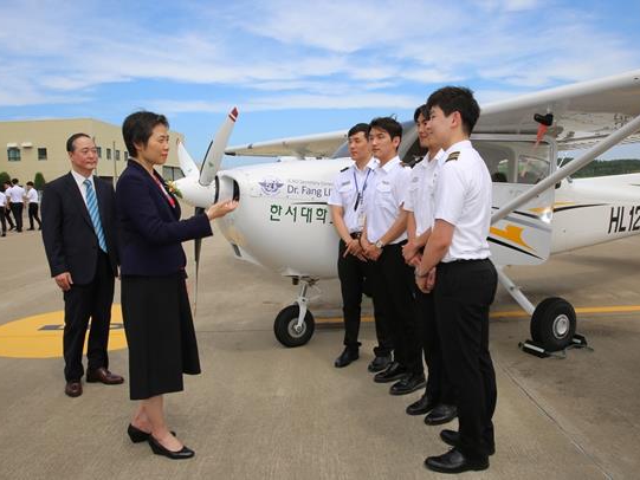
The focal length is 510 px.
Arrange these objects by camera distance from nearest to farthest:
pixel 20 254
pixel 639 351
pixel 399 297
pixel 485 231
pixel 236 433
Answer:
1. pixel 485 231
2. pixel 236 433
3. pixel 399 297
4. pixel 639 351
5. pixel 20 254

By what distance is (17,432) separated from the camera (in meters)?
3.07

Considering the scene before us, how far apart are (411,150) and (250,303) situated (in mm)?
2933

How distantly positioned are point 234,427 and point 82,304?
4.83 ft

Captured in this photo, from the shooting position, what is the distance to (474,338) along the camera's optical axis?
95.3 inches

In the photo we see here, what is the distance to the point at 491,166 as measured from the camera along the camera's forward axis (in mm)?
4770

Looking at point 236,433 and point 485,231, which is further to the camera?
point 236,433

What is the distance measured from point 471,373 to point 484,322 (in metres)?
0.26

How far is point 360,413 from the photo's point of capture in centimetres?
324

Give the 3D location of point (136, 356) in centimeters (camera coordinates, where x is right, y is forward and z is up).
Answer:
(-92, 260, -59)

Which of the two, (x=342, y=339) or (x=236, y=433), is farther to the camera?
(x=342, y=339)

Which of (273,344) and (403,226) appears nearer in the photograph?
(403,226)

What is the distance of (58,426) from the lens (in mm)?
3140

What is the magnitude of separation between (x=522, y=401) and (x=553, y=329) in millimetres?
1158

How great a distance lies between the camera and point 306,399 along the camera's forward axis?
3.48 metres

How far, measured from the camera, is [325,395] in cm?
353

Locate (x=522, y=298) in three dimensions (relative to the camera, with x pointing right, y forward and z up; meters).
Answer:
(1.83, 4.63, -0.53)

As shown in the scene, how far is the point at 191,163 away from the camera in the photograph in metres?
5.65

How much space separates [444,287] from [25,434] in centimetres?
257

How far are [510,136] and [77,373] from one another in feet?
13.6

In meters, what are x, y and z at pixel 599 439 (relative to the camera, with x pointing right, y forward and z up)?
(1.56, 2.85, -1.11)

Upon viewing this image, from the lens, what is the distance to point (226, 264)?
9.42 metres

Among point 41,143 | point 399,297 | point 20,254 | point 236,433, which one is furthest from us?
point 41,143
